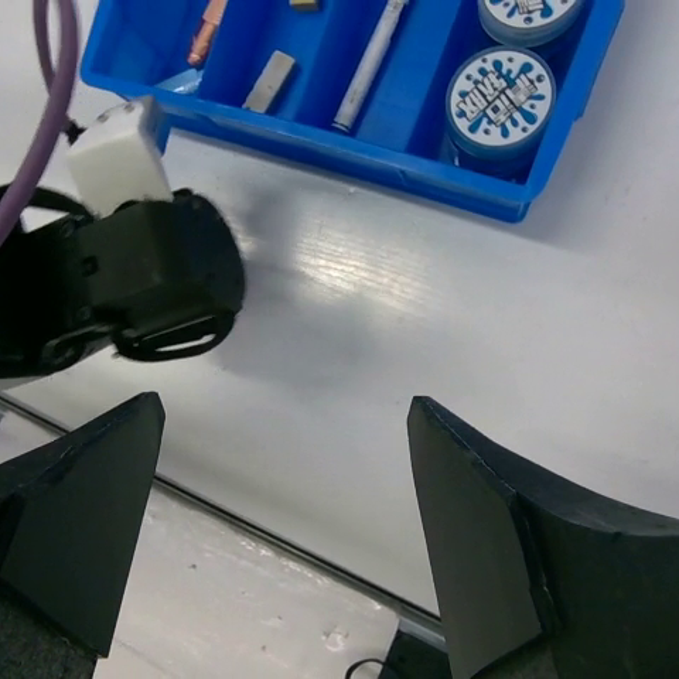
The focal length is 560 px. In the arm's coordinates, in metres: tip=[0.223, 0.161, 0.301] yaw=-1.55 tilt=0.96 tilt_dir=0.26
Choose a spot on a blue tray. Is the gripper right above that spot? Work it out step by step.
Blue tray: at (139, 45)
Going straight down, the gripper lands at: (421, 380)
Offset right in the picture ≈ -0.216 m
Offset up in the picture ≈ 0.270 m
Picture right, in the arm's axes = (cos(yaw), sin(yaw)) = (cos(-1.55), sin(-1.55)) = (0.021, -1.000)
Picture up, in the arm's axes = (-sin(yaw), cos(yaw)) = (1.000, 0.021)
Move = offset right * picture right + offset up * picture up = -0.216 * (0.021, -1.000) + 0.270 * (1.000, 0.021) = (0.265, 0.222) m
Target = tip + move = (0.223, 0.161) + (0.265, 0.222) = (0.488, 0.383) m
Length of the move = sqrt(0.265^2 + 0.222^2) = 0.346 m
Lined up (within 0.02 m)? 0.346 >= 0.02, so no
